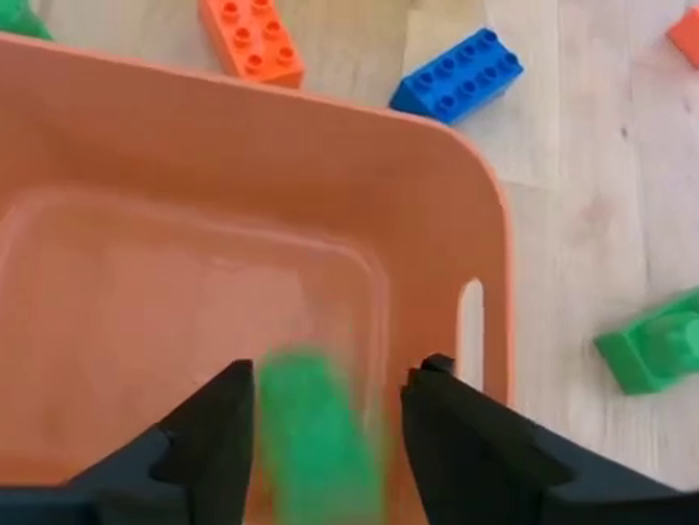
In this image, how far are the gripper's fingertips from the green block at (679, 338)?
19.3cm.

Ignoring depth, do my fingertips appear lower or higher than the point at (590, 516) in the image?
Higher.

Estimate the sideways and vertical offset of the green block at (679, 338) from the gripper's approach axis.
Right: 16.0cm / down: 3.9cm.

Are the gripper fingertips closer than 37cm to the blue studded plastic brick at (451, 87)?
Yes.

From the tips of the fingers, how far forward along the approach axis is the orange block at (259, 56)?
17.3cm.

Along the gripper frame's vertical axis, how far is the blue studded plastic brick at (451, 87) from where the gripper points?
Up: 6.0cm.

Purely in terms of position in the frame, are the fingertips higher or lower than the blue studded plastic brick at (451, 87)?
Lower.

